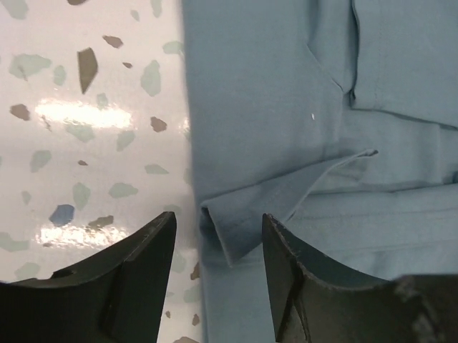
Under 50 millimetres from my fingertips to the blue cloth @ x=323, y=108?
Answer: No.
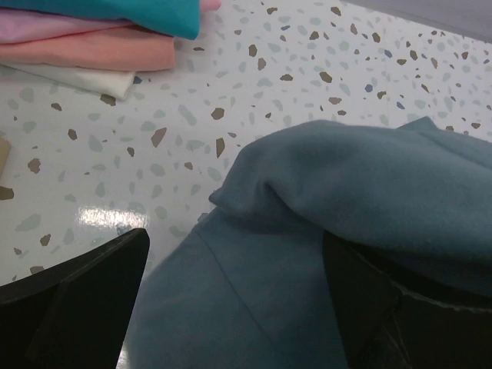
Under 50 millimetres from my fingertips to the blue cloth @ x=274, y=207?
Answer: Yes.
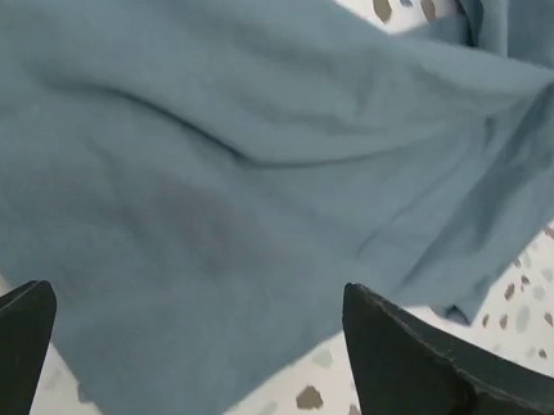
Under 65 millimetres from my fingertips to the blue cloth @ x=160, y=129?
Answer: No.
